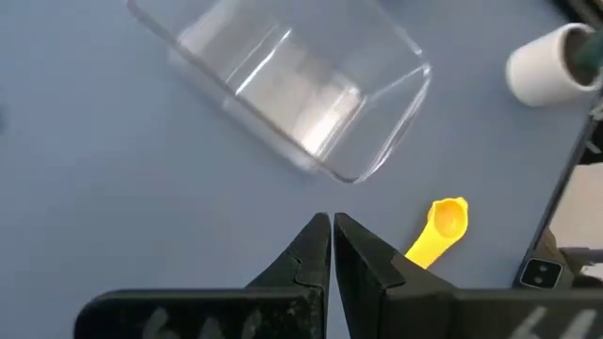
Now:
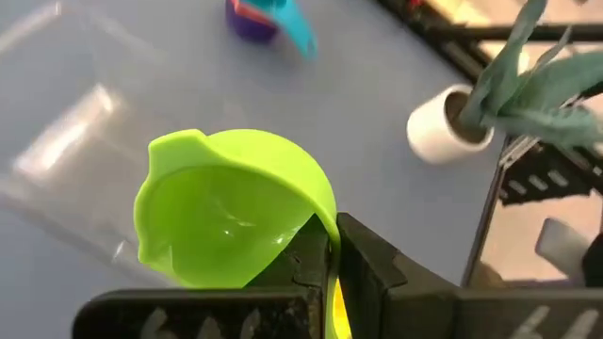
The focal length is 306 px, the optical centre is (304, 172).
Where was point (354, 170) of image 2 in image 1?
[455, 103]
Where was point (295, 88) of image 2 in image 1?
[406, 14]
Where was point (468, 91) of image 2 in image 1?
[589, 30]
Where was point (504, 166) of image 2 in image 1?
[594, 116]
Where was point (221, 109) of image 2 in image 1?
[339, 27]
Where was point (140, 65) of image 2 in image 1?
out of view
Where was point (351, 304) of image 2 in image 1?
on the gripper
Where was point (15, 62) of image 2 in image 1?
out of view
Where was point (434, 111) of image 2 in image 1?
[545, 47]
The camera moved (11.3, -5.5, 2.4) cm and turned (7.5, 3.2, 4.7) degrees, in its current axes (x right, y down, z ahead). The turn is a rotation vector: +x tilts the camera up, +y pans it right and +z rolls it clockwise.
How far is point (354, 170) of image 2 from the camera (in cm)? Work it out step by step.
Same point in image 1: (455, 103)
Lens distortion: small
With the camera's turn undone = (455, 103) rotated by (-7.5, -3.2, -4.7) degrees = (427, 134)
Disparity in x = 427 - 354 = 73 px
Pixels from centre = 427 - 304 = 123 px
Depth = (focal length * move right - pixels from centre * move ahead) / disparity = (306 * 11.3 - 123 * 2.4) / 73 = (3457.8 - 295.2) / 73 = 3162.6 / 73 = 43.3 cm
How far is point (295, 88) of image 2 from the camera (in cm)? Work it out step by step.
Same point in image 1: (406, 14)
Lens distortion: small
With the camera's turn undone = (406, 14) rotated by (-7.5, -3.2, -4.7) degrees = (371, 57)
Disparity in x = 371 - 295 = 76 px
Pixels from centre = 371 - 304 = 67 px
Depth = (focal length * move right - pixels from centre * move ahead) / disparity = (306 * 11.3 - 67 * 2.4) / 76 = (3457.8 - 160.8) / 76 = 3297 / 76 = 43.4 cm
